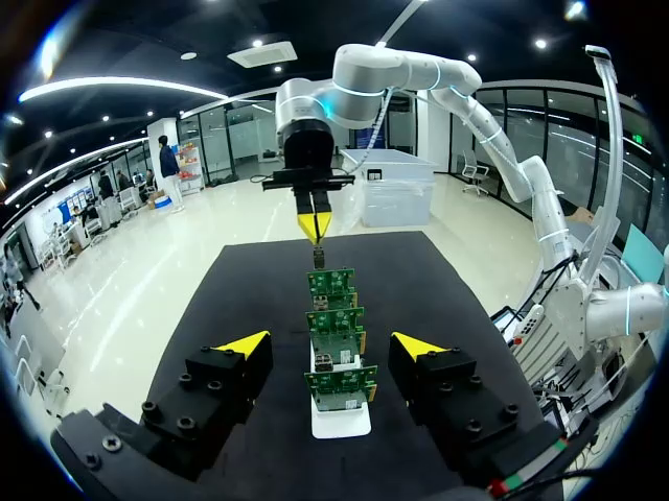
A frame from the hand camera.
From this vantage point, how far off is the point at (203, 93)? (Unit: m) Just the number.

3.16

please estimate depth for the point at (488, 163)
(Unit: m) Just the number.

3.86

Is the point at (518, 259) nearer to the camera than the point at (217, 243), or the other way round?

point at (518, 259)

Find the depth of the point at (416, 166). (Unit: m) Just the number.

2.19

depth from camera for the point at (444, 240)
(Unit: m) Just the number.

2.29

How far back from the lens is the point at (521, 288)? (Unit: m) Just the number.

1.49

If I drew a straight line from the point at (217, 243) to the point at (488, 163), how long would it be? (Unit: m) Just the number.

5.53

